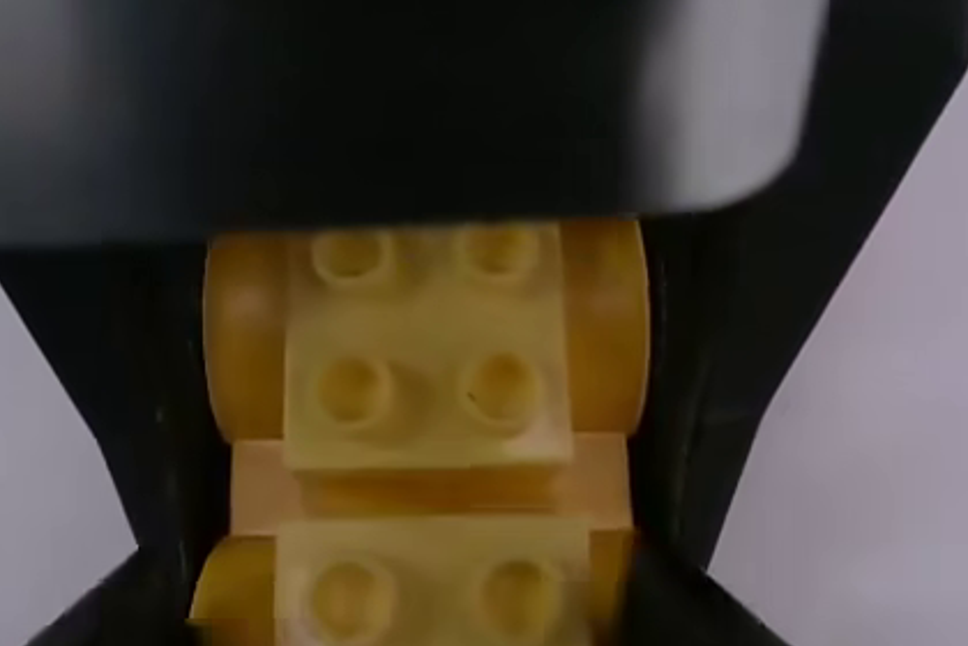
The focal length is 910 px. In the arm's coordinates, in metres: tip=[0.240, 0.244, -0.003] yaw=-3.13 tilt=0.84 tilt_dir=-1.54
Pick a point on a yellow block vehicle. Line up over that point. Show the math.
Yellow block vehicle: pixel (429, 490)
Going straight down, the gripper lands at: (405, 591)
Gap right in the picture ≈ 0.003 m
Gap up in the picture ≈ 0.010 m
Picture right, in the arm's axes = (cos(yaw), sin(yaw)) = (cos(-3.13), sin(-3.13)) = (-1.000, -0.012)
Picture up, in the arm's axes = (-sin(yaw), cos(yaw)) = (0.012, -1.000)
Move = gap right × picture right + gap up × picture up = 0.003 × (-1.000, -0.012) + 0.010 × (0.012, -1.000) = (-0.003, -0.010) m
Target = tip + move = (0.240, 0.244) + (-0.003, -0.010) = (0.237, 0.234) m
Length of the move = √((-0.003)² + (-0.010)²) = 0.010 m
Lined up before moving (within 0.02 m)? 0.010 < 0.02, so yes
